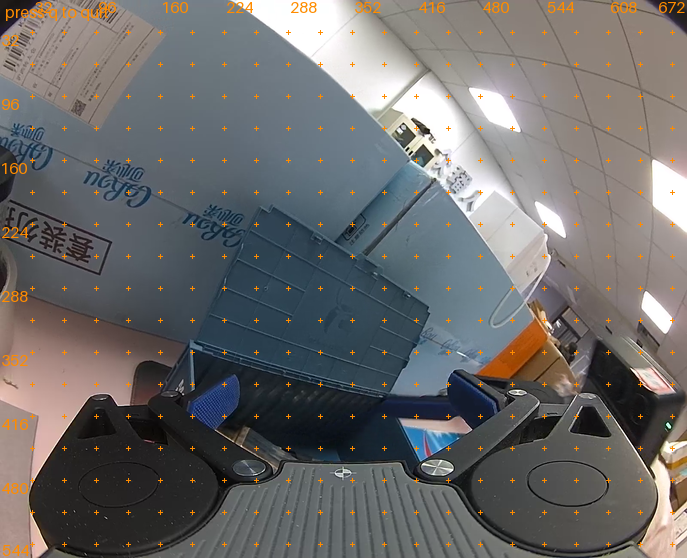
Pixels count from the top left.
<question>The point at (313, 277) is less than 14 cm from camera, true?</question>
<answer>nope</answer>
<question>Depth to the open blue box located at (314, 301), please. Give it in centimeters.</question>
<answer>The open blue box located at (314, 301) sits about 22.9 cm away.</answer>
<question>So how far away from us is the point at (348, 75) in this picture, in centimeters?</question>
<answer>The point at (348, 75) sits about 311.7 cm away.</answer>
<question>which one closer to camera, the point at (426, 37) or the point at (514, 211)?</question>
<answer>The point at (514, 211) is closer to the camera.</answer>
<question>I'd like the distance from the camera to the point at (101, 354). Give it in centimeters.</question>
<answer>21.4 cm from the camera.</answer>
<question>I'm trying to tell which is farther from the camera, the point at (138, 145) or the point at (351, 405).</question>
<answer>The point at (351, 405), by depth.</answer>
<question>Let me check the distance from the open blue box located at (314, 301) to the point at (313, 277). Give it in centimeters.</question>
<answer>My estimate is 1.8 cm.</answer>
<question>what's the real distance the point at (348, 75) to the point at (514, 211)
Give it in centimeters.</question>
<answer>roughly 365.3 cm</answer>
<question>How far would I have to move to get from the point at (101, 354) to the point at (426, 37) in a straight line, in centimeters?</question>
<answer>Best guess: 386.1 cm.</answer>
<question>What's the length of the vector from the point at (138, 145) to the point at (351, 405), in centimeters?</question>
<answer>Estimated: 28.5 cm.</answer>
